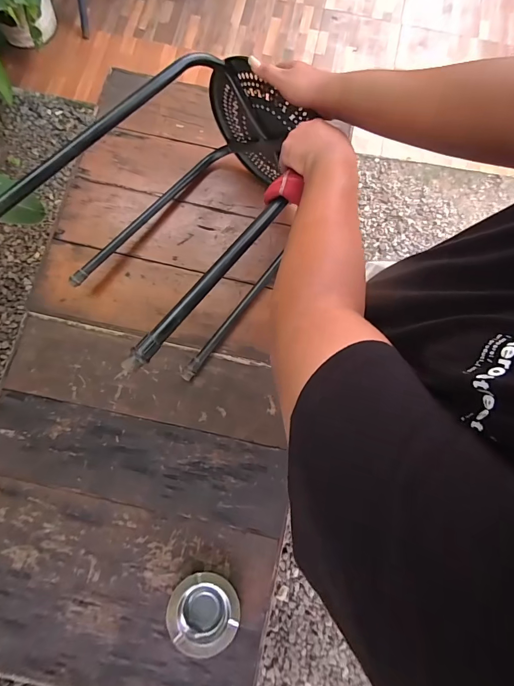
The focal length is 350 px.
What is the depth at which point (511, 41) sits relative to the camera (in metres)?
1.505

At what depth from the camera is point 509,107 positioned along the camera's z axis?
30.6 cm

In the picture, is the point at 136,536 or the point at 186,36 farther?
the point at 186,36

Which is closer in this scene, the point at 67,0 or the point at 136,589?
the point at 136,589

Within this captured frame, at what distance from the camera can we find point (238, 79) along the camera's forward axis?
49.8cm

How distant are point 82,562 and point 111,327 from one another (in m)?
0.417

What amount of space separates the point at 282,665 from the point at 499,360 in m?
1.619

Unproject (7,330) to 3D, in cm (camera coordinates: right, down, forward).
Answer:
(-99.0, -7.4, 139.9)

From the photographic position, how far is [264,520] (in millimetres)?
701

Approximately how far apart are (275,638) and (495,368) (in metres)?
1.578

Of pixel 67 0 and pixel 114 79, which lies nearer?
pixel 114 79

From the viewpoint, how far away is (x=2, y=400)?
70.1 centimetres

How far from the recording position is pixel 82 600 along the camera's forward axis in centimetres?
70.2

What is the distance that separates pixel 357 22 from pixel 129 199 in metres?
1.662

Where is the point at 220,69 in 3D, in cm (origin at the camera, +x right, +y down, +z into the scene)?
(-5.8, -43.6, 47.9)

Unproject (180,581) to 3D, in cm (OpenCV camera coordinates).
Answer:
(-13.4, 40.1, 69.7)

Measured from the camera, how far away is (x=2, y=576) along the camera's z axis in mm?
699

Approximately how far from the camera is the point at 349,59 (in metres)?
1.488

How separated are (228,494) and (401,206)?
1354 millimetres

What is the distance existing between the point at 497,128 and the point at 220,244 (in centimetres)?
51.5

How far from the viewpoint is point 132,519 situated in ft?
2.300
